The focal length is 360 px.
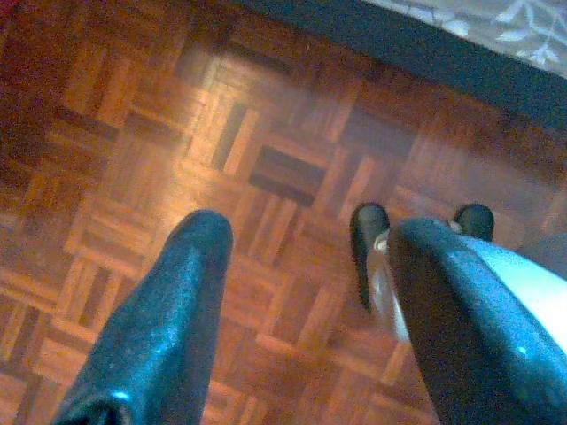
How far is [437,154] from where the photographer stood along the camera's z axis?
0.649 metres

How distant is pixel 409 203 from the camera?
0.659 meters

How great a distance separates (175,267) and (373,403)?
0.749 metres

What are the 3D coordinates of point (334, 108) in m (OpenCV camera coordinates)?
(0.093, -0.191, 0.647)

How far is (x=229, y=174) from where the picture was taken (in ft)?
2.164

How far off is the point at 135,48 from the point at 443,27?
520 millimetres

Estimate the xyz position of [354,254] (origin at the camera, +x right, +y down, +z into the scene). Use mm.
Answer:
(132, 77, 656)

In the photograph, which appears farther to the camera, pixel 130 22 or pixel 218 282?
pixel 130 22

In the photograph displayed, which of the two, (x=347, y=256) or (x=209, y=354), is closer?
(x=209, y=354)

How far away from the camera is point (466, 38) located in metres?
0.430

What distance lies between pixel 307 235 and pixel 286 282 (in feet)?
0.324

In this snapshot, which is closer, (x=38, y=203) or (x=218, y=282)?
(x=218, y=282)

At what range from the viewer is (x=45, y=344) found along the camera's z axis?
2.307ft

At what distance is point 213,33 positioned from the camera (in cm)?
63.7

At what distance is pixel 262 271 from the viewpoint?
67.7 cm

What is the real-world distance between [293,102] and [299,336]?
0.444 metres

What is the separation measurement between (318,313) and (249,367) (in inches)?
6.82

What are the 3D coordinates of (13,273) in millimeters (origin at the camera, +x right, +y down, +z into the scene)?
(-529, 118, 695)

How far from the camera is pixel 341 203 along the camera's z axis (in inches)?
26.00

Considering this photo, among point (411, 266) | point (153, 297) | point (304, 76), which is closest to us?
point (153, 297)

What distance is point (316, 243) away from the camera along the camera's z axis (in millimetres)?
669

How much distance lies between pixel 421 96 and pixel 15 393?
977mm

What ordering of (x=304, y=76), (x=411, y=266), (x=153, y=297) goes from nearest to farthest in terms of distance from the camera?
(x=153, y=297) → (x=411, y=266) → (x=304, y=76)
